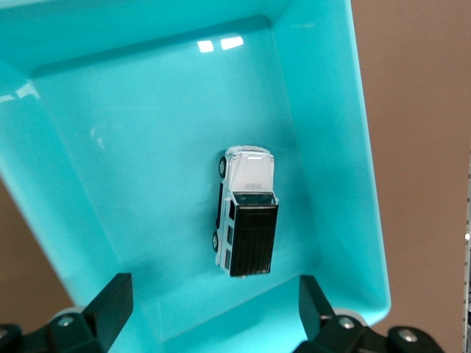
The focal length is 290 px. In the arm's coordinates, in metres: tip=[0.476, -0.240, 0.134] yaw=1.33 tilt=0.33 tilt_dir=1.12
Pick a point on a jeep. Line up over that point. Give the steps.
Jeep: at (246, 211)
Where the gripper would land: (182, 214)
Error right in the image ≈ 0.051 m
Error up in the image ≈ 0.011 m
Image right, in the arm's axes = (cos(yaw), sin(yaw)) = (cos(1.33), sin(1.33)) = (0.238, 0.971)
Image up, in the arm's axes = (-sin(yaw), cos(yaw)) = (-0.971, 0.238)
Move = error right × image right + error up × image up = 0.051 × (0.238, 0.971) + 0.011 × (-0.971, 0.238) = (0.001, 0.052) m
New position = tip + move = (0.476, -0.240) + (0.001, 0.052) = (0.477, -0.188) m
Distance to move = √(0.001² + 0.052²) = 0.052 m
Lined up before moving (within 0.02 m)? 0.052 ≥ 0.02, so no
